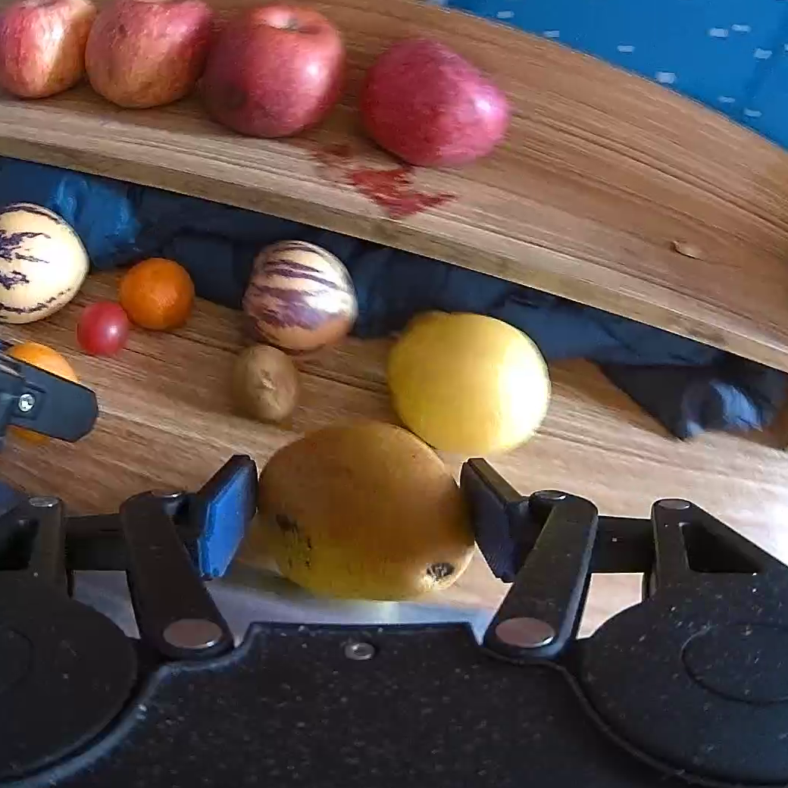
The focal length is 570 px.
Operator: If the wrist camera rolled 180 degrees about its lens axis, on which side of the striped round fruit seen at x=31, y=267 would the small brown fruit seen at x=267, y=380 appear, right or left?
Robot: left
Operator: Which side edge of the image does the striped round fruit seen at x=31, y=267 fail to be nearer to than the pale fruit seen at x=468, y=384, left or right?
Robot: right
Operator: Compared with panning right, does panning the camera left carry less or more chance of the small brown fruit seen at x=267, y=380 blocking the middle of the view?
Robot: more
